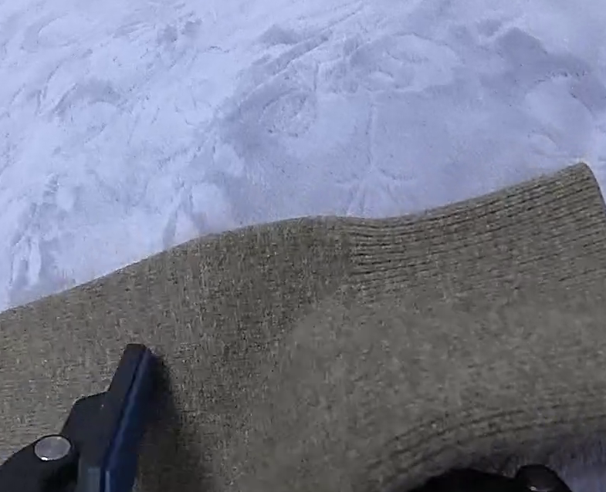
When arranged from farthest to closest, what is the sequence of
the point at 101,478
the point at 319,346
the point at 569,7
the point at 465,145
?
the point at 569,7
the point at 465,145
the point at 319,346
the point at 101,478

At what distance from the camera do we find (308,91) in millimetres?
166

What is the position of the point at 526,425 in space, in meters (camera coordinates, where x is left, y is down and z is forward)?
(-0.039, 0.030, 0.071)

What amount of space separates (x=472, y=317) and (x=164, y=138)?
5.22 inches

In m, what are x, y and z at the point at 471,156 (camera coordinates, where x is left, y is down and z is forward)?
(-0.051, -0.026, 0.135)

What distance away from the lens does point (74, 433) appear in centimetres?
8.0

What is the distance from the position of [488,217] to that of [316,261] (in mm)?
46

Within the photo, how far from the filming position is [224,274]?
0.125 meters

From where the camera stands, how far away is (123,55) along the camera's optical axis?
22.5 centimetres

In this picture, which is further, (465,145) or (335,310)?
(465,145)

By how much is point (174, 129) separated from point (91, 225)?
50mm

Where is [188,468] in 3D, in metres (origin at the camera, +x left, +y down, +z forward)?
(0.026, 0.054, 0.103)

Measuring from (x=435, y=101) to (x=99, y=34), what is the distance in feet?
0.680

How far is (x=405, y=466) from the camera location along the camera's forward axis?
71 millimetres

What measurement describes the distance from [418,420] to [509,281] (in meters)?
0.047

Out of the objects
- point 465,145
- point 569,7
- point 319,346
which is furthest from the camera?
point 569,7

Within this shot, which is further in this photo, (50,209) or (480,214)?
(50,209)

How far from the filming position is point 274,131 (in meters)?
0.160

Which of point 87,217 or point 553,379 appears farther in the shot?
point 87,217

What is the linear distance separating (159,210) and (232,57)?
0.081 metres

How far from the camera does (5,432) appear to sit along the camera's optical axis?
4.52 inches

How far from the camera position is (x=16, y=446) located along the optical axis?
112 mm

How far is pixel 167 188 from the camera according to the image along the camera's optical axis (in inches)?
6.27
